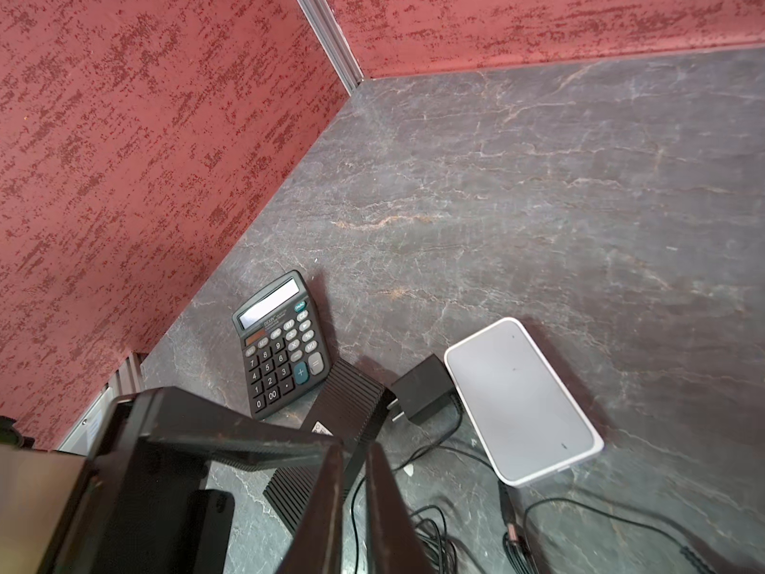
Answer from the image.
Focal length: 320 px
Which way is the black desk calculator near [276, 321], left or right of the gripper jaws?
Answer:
left
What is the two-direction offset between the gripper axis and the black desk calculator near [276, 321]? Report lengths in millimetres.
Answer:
left by 90 millimeters, down by 148 millimeters
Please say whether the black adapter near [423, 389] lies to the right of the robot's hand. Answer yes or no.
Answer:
yes
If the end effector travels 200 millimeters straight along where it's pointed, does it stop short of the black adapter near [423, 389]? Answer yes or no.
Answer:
no
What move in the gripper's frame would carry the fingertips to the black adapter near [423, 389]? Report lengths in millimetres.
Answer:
right by 66 millimeters, down by 117 millimeters, forward by 146 millimeters
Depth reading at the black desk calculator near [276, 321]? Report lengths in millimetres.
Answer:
420 millimeters
